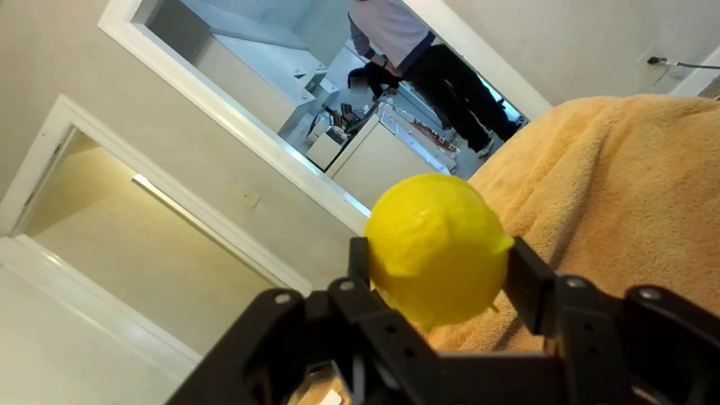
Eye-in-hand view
I wonder if the surface at x=659, y=38 is further away from the camera than the surface at x=102, y=234.
Answer:
no
From this vantage point, how far off is the surface at x=143, y=119? Reply in plain English.
Answer:
1.89m or so.
i need the depth for the surface at x=392, y=296
Reply in plain English.
Answer:
It's 0.15m away.
Would you say the surface at x=535, y=186 sits under 1.1m away from the camera?
Answer:
yes
